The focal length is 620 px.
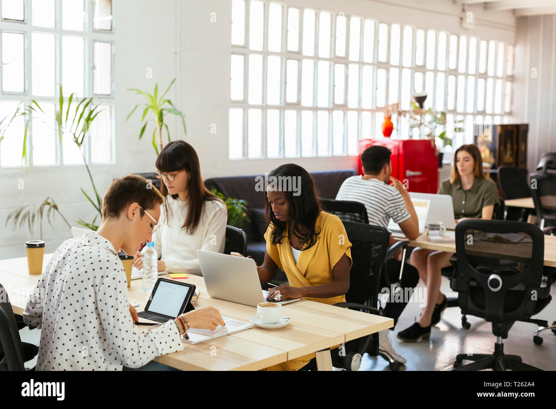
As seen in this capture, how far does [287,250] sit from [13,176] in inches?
112

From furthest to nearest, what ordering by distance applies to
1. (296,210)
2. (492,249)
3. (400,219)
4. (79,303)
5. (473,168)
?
(473,168)
(400,219)
(492,249)
(296,210)
(79,303)

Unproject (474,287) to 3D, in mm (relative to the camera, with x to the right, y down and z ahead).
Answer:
(1169, 491, 3664)

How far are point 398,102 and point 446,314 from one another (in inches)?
131

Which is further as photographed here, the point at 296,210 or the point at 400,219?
the point at 400,219

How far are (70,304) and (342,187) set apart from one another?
115 inches

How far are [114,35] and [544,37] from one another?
756 cm

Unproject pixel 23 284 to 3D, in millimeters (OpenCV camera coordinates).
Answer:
(-1167, 367, 2828)

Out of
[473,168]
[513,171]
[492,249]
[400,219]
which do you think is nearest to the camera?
[492,249]

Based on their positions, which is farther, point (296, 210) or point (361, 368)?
point (361, 368)

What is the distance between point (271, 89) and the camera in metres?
6.81

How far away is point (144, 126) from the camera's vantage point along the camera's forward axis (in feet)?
16.9

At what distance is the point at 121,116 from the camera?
5.40 m

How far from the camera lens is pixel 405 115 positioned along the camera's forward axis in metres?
7.80

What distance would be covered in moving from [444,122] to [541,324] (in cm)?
399

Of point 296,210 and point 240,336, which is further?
point 296,210

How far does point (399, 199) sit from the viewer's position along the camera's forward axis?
415 cm

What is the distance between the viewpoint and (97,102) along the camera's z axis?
5.26m

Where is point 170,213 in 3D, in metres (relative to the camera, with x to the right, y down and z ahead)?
(-0.60, 0.05, 3.46)

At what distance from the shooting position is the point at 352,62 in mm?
7527

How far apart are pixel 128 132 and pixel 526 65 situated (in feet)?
24.1

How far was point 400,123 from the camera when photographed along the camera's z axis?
27.0ft

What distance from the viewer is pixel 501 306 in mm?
3520
